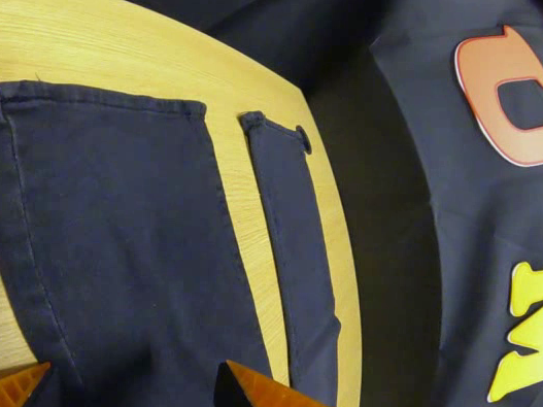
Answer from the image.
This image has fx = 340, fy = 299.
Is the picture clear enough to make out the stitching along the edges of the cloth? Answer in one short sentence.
Yes, the picture is clear enough to see the stitching.
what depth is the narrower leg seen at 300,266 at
36.5 cm
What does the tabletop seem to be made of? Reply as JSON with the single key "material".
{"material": "wood"}
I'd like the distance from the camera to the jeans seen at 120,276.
15.4 cm
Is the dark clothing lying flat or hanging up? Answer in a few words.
Lying flat
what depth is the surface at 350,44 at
60.1 cm
